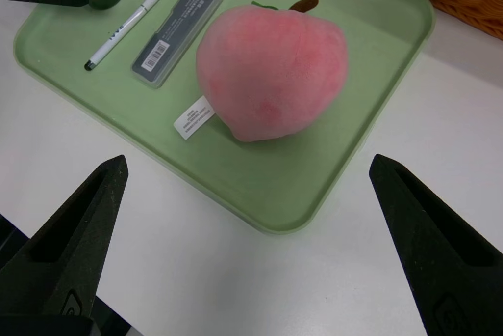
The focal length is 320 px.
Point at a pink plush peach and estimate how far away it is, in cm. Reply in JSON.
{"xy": [273, 54], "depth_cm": 22.9}
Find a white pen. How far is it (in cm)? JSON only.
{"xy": [96, 58], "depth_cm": 34.3}
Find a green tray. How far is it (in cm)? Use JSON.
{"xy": [268, 178], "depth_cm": 29.9}
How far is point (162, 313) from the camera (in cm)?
29.4
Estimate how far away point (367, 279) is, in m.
0.273
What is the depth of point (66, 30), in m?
0.362
